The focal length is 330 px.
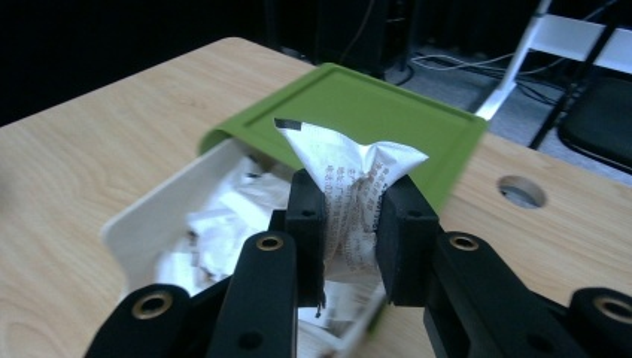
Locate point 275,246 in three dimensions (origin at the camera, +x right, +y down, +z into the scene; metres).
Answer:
(-0.009, 0.015, 0.069)

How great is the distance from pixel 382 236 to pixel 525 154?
39.3 centimetres

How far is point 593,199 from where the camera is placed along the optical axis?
345 millimetres

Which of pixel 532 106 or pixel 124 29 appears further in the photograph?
pixel 532 106

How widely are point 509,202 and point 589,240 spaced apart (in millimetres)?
75

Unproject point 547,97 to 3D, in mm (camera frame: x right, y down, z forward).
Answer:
(1144, -399, 1583)

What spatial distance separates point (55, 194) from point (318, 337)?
31.5 centimetres

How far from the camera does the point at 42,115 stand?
0.43 m

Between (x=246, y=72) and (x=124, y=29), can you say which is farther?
(x=124, y=29)

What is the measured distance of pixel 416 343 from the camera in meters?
0.24

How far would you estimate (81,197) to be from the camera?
0.33 m

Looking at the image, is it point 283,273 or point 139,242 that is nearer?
point 283,273

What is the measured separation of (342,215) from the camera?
91mm

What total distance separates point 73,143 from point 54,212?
0.11 m

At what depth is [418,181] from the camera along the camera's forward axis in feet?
0.60

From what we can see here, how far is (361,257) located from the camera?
3.77 inches

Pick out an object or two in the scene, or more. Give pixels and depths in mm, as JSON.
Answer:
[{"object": "box", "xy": [140, 217], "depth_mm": 184}, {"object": "green lid", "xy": [373, 112], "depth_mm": 231}, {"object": "white printed packet", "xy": [351, 185], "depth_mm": 88}]

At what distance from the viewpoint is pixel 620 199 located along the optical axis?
0.35 meters
